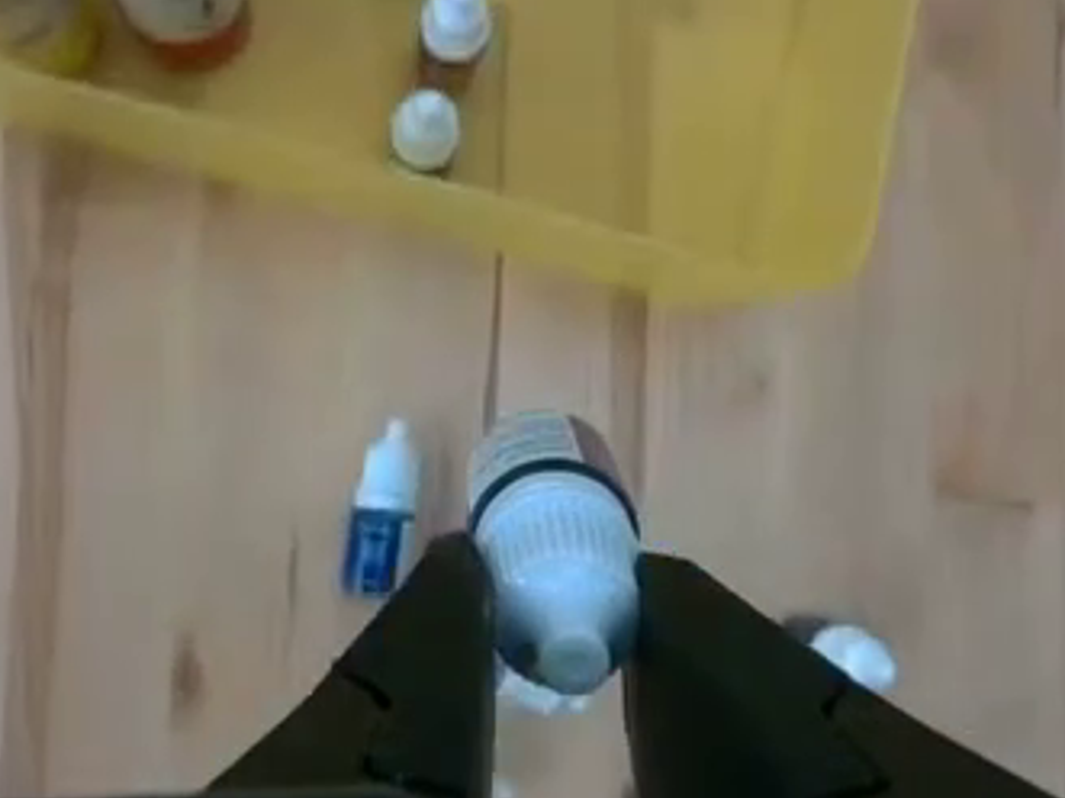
Tell me the width of the small food coloring vial in the real world. [cm] Number only.
Answer:
1.5
If I'm looking through this camera, how far away is the small food coloring vial? [cm] Number only.
Answer:
10.1
